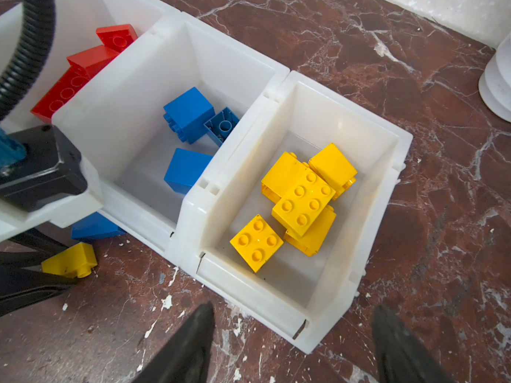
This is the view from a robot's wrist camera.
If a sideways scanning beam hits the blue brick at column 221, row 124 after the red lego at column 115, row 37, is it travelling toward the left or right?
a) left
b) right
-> b
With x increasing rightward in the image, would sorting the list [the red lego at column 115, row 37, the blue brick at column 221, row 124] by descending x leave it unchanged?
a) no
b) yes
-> a
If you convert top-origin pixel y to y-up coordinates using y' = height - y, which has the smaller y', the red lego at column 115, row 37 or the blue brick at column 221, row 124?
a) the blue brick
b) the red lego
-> a
